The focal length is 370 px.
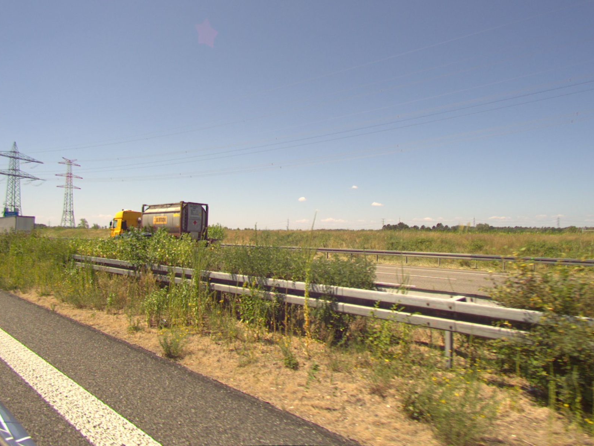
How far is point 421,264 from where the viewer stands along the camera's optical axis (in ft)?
78.5

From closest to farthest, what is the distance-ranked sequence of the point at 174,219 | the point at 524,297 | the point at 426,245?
the point at 524,297, the point at 426,245, the point at 174,219

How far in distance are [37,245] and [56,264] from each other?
3.55m

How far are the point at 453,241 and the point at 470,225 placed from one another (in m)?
2.56

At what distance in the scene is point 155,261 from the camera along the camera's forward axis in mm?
7191

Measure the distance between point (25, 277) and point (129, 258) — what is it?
439cm

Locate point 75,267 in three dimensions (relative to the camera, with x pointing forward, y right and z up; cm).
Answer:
(946, -576, -112)

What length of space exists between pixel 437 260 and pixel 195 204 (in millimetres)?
17560

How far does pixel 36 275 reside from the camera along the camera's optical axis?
9.63 metres

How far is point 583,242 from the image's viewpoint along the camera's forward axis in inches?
831

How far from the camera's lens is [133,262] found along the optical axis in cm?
769

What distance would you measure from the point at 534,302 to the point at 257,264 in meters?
4.01

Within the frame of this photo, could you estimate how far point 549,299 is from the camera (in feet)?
10.3

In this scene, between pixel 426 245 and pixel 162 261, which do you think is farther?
pixel 426 245

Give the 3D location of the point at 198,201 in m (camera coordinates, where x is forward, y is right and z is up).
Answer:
(26.92, -7.25, 1.51)

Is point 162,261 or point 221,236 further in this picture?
point 221,236

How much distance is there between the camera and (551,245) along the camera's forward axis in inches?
836

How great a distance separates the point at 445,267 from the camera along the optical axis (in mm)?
21295

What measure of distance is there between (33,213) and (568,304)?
6879 cm

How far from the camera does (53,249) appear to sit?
10.9 metres

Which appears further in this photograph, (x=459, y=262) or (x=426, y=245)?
(x=426, y=245)

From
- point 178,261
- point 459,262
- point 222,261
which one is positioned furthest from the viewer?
point 459,262

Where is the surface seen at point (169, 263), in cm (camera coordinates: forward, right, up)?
(747, -259, -79)
